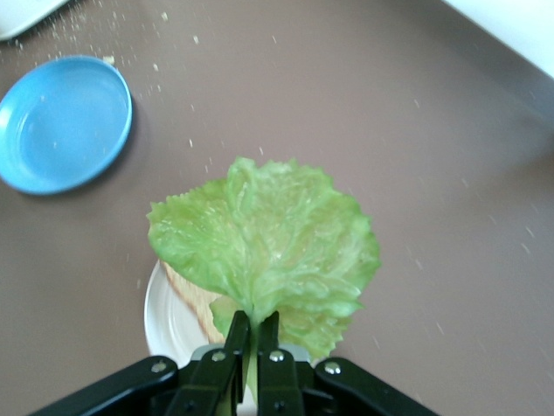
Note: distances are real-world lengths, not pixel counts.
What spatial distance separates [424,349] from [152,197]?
0.350 metres

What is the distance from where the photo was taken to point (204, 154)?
0.431m

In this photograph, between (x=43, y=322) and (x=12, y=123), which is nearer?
(x=43, y=322)

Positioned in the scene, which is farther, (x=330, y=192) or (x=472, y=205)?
(x=472, y=205)

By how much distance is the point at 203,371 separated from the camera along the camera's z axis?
0.110 metres

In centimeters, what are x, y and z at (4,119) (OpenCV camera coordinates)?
(-37.2, -12.1, 46.2)

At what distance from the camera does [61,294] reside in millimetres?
398

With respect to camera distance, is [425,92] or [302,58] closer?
[425,92]

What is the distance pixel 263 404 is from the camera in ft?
0.286

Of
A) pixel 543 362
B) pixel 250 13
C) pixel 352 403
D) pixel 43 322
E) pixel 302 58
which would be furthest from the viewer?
pixel 250 13

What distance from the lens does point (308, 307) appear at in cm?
15.2

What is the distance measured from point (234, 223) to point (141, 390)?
7.8 cm

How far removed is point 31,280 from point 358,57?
500 mm

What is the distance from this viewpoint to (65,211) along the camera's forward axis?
43.1 centimetres

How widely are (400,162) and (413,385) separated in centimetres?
23.8

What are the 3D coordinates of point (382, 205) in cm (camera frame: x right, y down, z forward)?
(12.0, -0.2, 38.3)

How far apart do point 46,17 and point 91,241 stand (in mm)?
391

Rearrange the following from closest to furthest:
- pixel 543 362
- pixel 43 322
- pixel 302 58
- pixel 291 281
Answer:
pixel 291 281, pixel 543 362, pixel 43 322, pixel 302 58

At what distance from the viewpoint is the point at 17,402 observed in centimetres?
36.6

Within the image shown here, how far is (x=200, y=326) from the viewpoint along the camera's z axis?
1.132 feet

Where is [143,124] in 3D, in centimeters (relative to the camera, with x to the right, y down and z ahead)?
(-18.0, -11.3, 45.6)

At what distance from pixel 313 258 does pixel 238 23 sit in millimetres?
450

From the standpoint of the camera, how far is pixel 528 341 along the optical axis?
1.066ft
